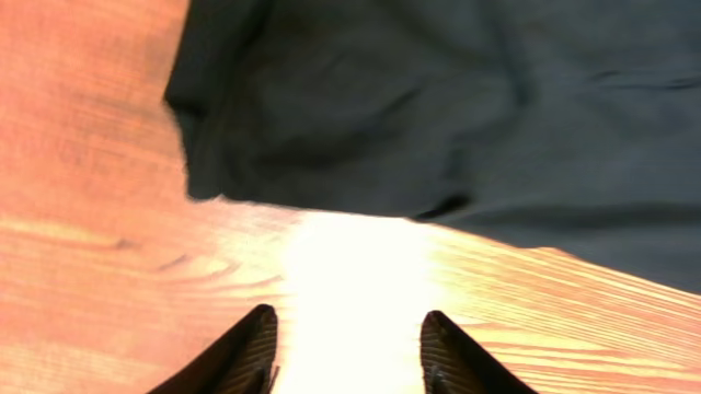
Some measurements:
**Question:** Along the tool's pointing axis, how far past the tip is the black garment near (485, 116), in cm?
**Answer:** 11.0cm

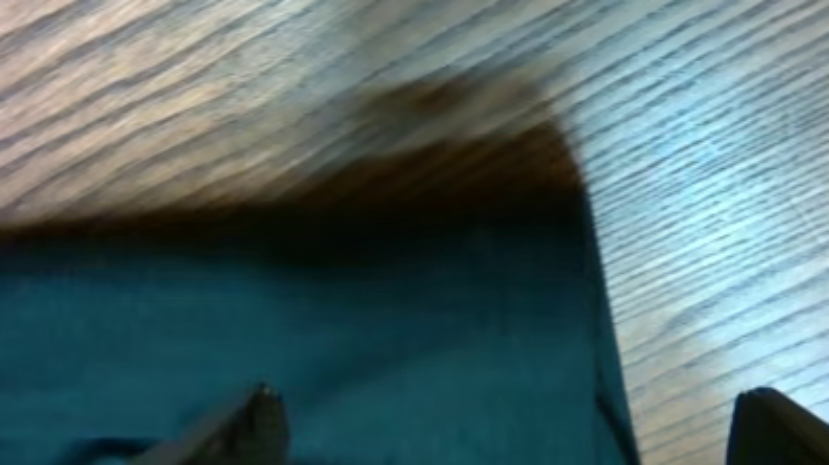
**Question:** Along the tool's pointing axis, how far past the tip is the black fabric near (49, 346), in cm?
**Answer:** 7.3cm

